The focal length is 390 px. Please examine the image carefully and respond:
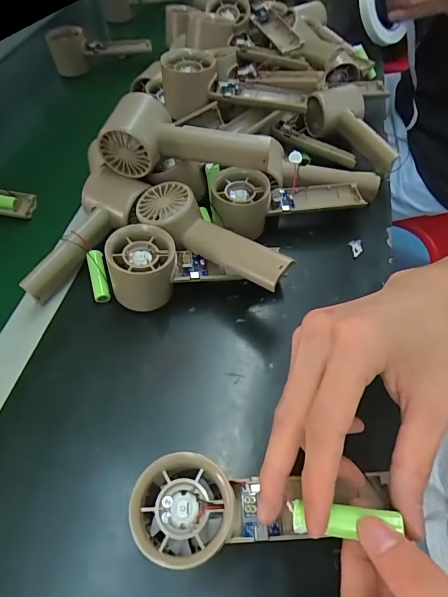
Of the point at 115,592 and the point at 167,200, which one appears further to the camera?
the point at 167,200

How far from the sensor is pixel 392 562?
16.2 cm

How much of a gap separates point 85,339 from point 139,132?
190 millimetres

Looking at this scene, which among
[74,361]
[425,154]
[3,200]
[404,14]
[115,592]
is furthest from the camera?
[425,154]

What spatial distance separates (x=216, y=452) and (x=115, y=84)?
0.686 metres

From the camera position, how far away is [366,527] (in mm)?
178

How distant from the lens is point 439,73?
0.694 metres

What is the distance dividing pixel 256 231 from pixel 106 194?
15.8cm

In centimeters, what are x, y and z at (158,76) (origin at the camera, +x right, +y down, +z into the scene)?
(-8.4, -28.5, 50.5)

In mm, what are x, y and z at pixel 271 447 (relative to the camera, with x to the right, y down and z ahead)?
(25, 77, 205)

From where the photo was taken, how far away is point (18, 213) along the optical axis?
436 millimetres

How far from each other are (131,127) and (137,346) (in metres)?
0.194

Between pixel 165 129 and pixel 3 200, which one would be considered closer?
pixel 165 129

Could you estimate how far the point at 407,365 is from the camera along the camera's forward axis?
0.196 m

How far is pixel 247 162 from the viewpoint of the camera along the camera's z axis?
36.8 centimetres

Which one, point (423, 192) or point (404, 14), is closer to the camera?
point (404, 14)

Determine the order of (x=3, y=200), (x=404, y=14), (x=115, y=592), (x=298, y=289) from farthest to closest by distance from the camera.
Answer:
(x=404, y=14) → (x=3, y=200) → (x=298, y=289) → (x=115, y=592)

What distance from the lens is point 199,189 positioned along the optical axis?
1.410ft

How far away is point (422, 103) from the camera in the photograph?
0.726 metres

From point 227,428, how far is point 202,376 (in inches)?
1.95

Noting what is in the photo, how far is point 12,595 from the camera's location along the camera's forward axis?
242 millimetres

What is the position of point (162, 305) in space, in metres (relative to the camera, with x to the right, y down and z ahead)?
(-0.056, 0.006, 0.358)

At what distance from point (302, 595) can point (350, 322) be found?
177 mm
